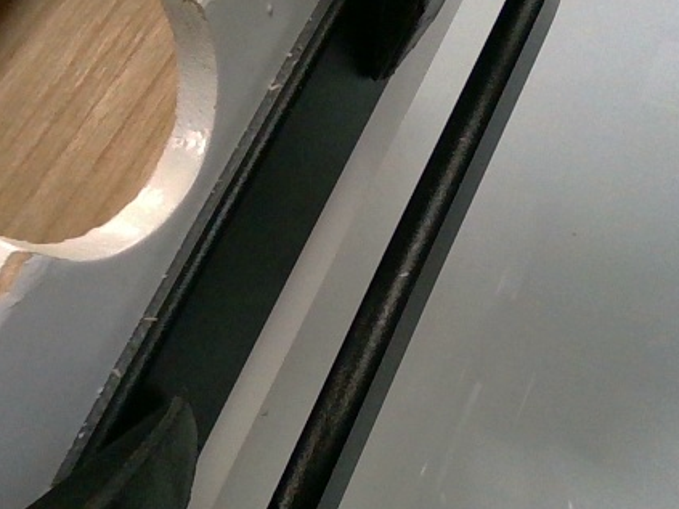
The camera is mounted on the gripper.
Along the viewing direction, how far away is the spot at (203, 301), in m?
In this image, the depth of the spot at (203, 301) is roughly 0.103 metres.
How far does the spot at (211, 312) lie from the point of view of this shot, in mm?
In this image, the depth of the spot at (211, 312) is roughly 105 millimetres.
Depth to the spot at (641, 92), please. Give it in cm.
The camera is separated from the spot at (641, 92) by 29.1 centimetres.
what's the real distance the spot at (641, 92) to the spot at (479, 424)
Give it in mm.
The spot at (641, 92) and the spot at (479, 424) are 171 millimetres apart.
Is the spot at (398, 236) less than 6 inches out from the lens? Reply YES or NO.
YES
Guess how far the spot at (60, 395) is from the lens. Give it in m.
Along the camera's viewing axis, the spot at (60, 395) is 0.088 metres out.
